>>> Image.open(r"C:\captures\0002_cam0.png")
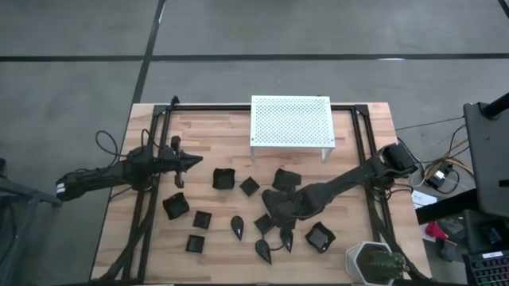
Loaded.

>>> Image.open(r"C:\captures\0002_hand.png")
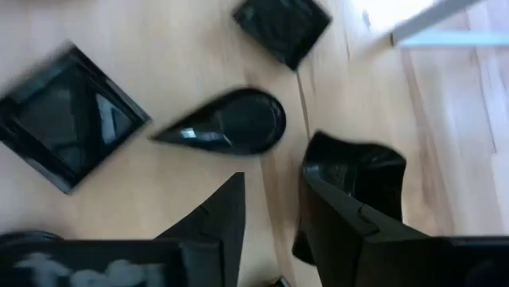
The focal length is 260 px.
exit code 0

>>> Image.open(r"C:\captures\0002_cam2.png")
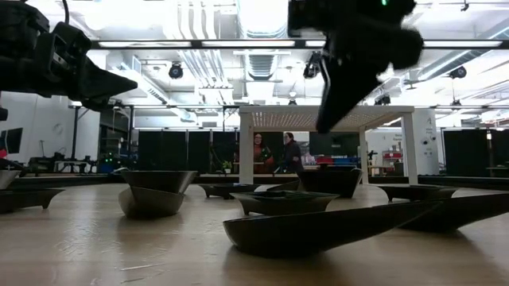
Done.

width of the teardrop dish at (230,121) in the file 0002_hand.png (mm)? 37
